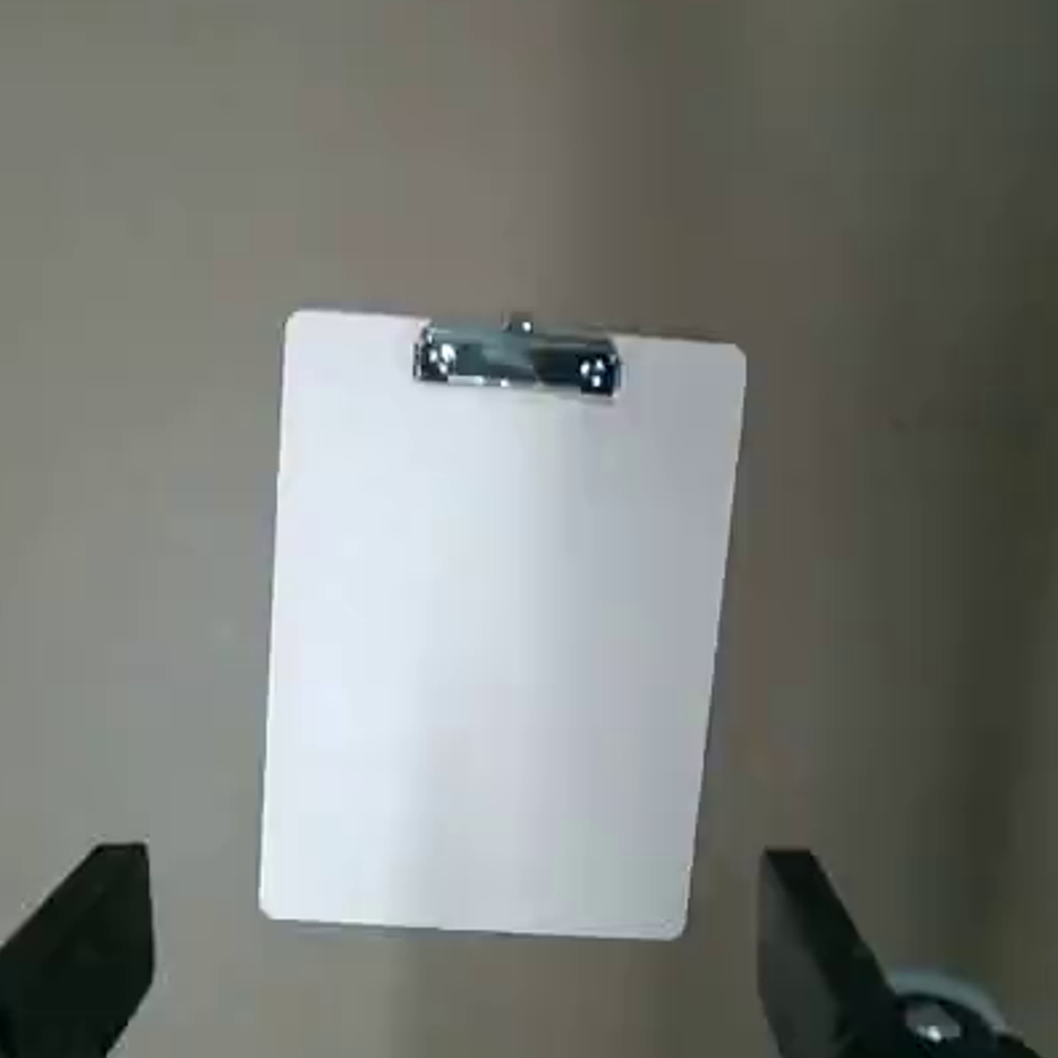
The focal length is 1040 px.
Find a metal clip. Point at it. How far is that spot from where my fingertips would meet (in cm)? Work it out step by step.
Where the fingertips would meet: at (461, 864), depth ≈ 15.6 cm
Metal clip: at (521, 355), depth ≈ 49.2 cm
Ahead = object depth - fingertip depth = 49.2 - 15.6 = 33.6 cm
Right of the fingertips ≈ 1.0 cm
Down from the fingertips ≈ -13.3 cm
Total distance = √(ahead² + right² + down²) = √(33.6² + 1.0² + (-13.3)²) = 36.2 cm
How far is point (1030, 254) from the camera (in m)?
0.50
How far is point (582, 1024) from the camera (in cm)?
54.8
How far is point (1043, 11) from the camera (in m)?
0.48
